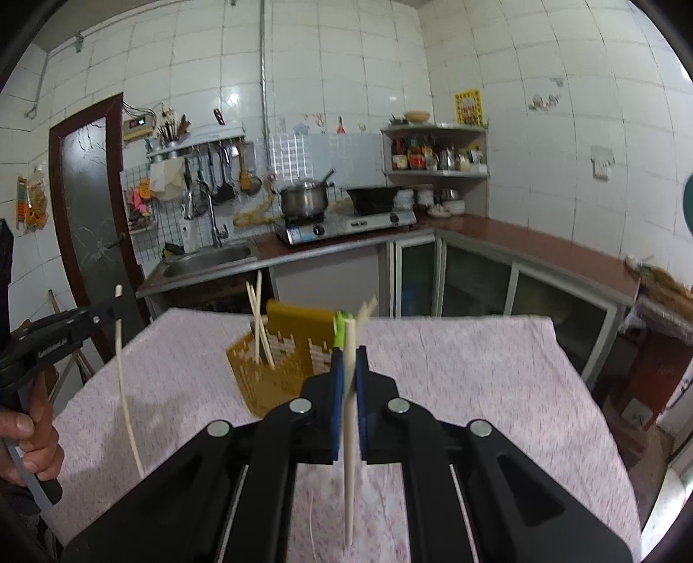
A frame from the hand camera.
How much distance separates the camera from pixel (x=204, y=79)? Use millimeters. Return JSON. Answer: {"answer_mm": 1069}
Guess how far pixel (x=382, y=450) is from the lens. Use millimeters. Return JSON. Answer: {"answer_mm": 64}
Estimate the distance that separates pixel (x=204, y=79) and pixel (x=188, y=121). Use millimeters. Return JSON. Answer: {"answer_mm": 290}
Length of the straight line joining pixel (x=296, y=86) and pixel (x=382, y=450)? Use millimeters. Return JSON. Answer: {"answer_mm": 1846}
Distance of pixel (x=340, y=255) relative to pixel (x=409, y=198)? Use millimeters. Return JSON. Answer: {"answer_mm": 839}
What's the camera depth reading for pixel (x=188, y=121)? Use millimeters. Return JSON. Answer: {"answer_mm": 1134}
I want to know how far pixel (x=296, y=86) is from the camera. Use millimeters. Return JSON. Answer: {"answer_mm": 1328}
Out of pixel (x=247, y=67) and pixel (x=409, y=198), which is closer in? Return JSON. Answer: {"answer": "pixel (x=247, y=67)"}
